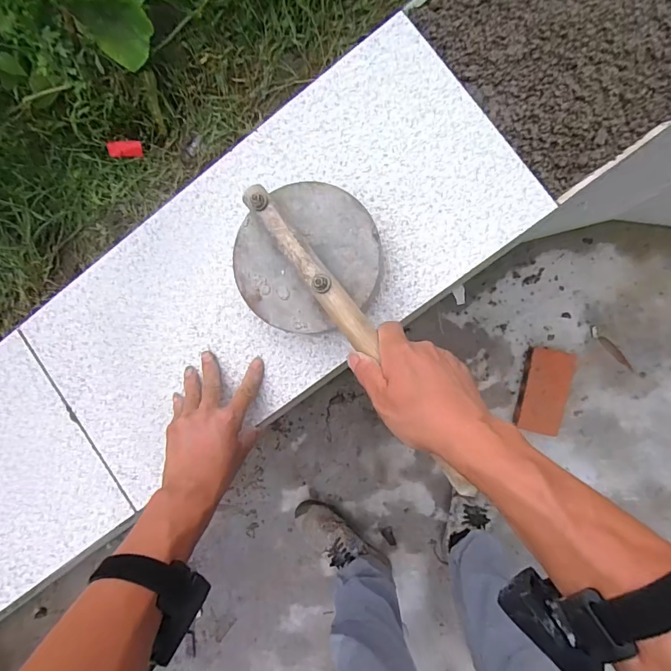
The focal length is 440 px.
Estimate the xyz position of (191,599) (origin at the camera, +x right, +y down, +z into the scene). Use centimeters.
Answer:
(-12.2, 22.3, 37.1)

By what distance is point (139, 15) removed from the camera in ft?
3.597

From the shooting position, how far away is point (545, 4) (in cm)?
47.1

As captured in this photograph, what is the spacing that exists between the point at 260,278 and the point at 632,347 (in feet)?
3.084

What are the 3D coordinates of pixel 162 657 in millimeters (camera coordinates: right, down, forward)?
(-138, 258, 351)

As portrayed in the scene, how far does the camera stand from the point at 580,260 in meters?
1.005

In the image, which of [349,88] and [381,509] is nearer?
[349,88]

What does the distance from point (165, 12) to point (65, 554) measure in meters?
1.386

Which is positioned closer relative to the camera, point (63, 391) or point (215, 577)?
point (63, 391)

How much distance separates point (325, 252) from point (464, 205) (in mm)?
164

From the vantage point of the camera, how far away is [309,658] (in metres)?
1.076

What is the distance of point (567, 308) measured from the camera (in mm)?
1020

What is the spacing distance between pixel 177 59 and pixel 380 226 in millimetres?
1191

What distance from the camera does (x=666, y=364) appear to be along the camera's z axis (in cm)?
98.2

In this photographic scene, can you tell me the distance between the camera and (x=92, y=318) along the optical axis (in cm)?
52.3

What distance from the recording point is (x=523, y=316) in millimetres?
1033

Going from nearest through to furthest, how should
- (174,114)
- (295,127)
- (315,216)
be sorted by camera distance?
(315,216)
(295,127)
(174,114)

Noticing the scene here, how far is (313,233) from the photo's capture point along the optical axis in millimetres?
447

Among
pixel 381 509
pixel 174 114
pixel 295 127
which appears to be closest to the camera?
pixel 295 127

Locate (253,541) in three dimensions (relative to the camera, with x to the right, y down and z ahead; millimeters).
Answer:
(-206, 521, 1108)

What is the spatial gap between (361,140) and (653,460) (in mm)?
999

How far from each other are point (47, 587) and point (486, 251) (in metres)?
0.665

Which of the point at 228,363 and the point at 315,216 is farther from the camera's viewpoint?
the point at 228,363
